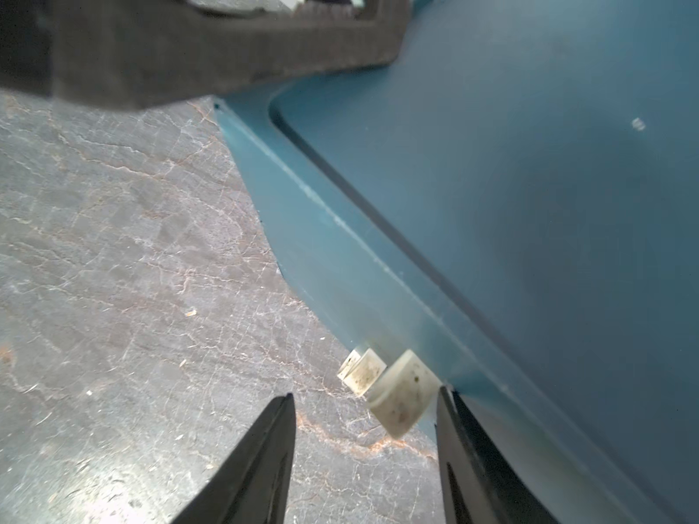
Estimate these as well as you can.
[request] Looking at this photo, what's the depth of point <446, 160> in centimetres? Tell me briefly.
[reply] It's about 8.3 cm away.
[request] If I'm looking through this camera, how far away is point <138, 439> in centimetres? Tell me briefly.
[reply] 24.5 cm or so.
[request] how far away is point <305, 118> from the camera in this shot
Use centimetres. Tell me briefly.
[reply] Estimated at 7.9 cm.
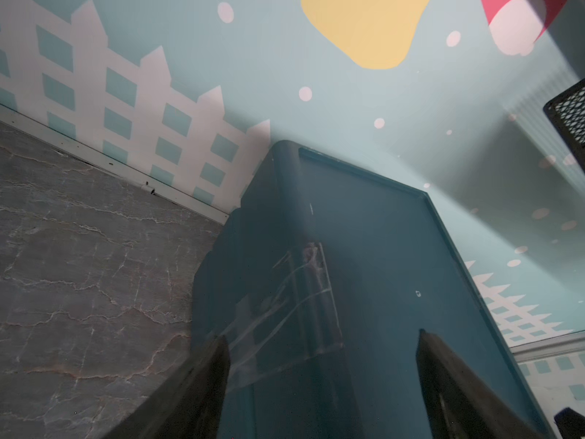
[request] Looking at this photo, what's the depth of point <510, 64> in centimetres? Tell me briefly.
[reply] It's about 21.5 cm away.
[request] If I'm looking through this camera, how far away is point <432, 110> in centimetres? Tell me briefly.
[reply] 25.6 cm or so.
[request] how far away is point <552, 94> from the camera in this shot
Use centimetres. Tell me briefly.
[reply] Estimated at 22.6 cm.
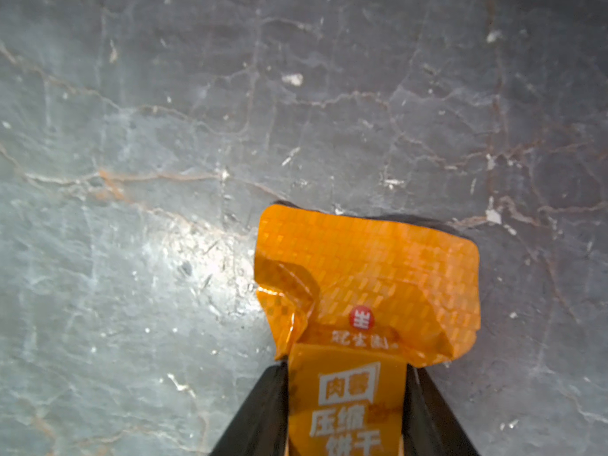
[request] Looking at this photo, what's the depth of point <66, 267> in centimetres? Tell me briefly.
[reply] It's about 11.0 cm away.
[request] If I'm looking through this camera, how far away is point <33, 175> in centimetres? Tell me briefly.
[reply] 10.7 cm or so.
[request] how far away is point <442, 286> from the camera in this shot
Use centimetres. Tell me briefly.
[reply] Estimated at 8.5 cm.
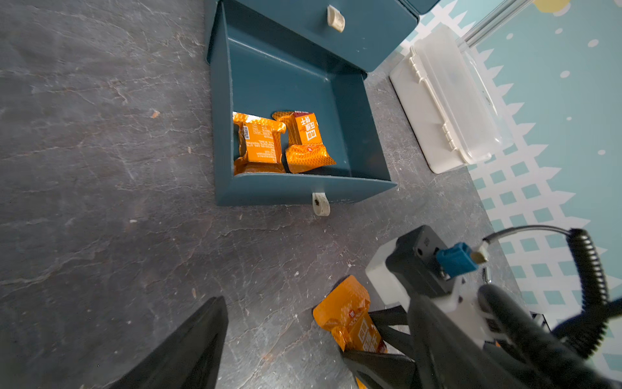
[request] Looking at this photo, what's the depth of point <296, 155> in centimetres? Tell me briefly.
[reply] It's about 24.7 cm away.
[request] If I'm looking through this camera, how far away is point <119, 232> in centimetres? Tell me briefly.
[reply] 15.1 cm or so.
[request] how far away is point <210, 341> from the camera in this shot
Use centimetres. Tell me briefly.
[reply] Estimated at 8.5 cm.
